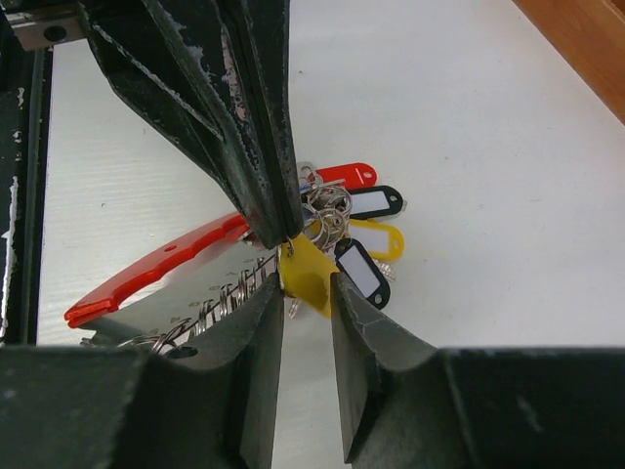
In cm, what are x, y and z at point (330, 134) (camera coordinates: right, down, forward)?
(1.3, -7.2, 27.1)

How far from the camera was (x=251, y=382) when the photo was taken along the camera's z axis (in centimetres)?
7.4

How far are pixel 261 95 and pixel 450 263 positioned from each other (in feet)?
0.624

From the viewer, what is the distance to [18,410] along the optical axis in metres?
0.030

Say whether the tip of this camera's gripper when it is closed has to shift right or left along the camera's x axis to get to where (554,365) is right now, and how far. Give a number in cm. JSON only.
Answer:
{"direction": "right", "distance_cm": 2.3}

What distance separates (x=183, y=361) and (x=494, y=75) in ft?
1.123

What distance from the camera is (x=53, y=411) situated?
3.0 centimetres

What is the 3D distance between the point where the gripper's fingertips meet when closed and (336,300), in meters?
0.030

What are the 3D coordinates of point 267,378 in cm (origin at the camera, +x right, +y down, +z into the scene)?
(-1.2, 3.7, 9.8)

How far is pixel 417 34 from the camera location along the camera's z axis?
322 millimetres

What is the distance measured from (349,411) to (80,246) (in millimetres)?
192

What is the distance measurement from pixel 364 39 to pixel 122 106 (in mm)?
195

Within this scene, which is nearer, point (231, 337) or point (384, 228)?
point (231, 337)

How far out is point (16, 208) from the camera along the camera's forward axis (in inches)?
8.67

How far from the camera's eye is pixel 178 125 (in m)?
0.125

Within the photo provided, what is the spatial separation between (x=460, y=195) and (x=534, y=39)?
0.633 ft

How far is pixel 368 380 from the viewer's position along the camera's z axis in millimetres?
63

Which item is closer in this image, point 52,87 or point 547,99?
point 52,87

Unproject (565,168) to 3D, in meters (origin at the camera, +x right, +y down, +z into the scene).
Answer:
(0.194, -0.051, 0.289)

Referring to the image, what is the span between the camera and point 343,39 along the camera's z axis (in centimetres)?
30.9

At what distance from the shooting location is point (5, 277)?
0.206 m

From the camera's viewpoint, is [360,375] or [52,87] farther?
[52,87]

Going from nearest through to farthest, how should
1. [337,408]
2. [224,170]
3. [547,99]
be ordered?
1. [224,170]
2. [337,408]
3. [547,99]

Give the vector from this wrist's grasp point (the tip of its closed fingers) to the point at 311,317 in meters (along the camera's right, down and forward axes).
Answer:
(0.001, 0.030, 0.071)

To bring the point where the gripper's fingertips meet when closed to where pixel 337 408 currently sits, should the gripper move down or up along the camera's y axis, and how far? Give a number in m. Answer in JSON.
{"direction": "down", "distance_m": 0.076}

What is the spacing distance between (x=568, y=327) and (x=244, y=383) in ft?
0.813

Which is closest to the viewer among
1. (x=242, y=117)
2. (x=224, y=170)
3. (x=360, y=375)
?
(x=360, y=375)
